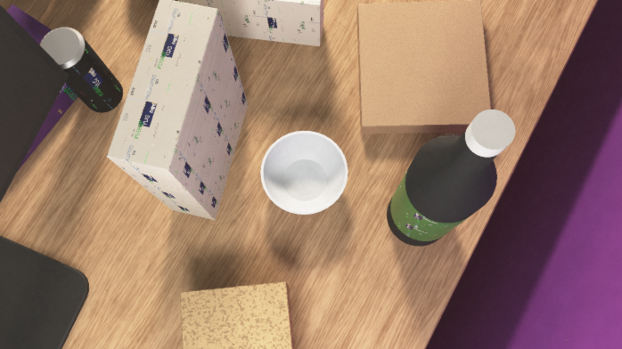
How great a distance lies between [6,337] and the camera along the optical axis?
638 millimetres

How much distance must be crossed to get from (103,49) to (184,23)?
0.300m

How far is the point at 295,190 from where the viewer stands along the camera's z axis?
2.263 feet

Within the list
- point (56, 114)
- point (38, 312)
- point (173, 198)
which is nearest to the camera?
point (173, 198)

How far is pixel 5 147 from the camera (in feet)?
1.770

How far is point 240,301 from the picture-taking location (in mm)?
594

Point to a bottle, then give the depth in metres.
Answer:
(449, 180), 0.462 metres

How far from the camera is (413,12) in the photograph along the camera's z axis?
0.728 m

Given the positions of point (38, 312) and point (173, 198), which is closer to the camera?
point (173, 198)

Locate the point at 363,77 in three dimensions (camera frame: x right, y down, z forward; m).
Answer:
(0.065, -0.123, 0.705)

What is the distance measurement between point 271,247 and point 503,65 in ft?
1.258

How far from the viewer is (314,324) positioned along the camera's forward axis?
2.128 ft

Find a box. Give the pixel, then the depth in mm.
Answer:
(237,335), 584 mm

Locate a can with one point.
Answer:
[84,69]

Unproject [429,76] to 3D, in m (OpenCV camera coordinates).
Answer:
(0.148, -0.123, 0.704)

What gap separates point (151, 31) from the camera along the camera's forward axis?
19.90 inches

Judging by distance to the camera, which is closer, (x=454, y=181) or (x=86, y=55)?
(x=454, y=181)

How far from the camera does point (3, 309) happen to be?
2.122 feet

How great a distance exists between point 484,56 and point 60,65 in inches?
20.01

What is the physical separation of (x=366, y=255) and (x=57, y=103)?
0.443 m
